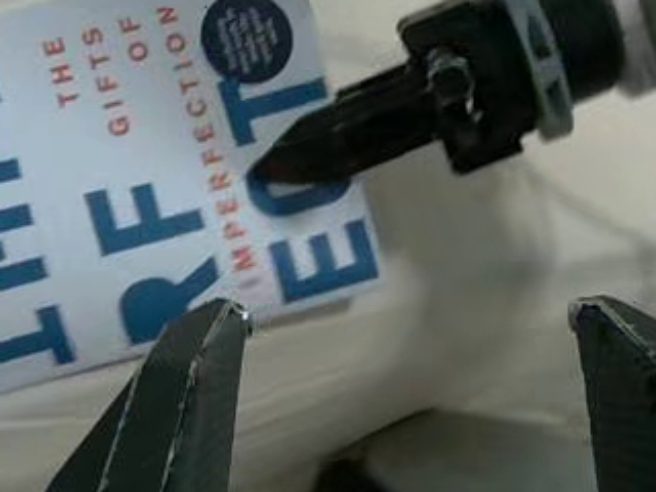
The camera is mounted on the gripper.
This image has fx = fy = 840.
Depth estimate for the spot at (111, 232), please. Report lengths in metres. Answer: 0.302 metres
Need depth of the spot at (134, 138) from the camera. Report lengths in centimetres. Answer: 30.7 centimetres
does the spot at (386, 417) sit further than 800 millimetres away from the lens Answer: No
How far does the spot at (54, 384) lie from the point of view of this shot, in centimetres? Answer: 29.0 centimetres
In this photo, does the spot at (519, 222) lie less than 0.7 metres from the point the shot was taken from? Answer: Yes
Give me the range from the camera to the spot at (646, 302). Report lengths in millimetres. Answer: 370 millimetres
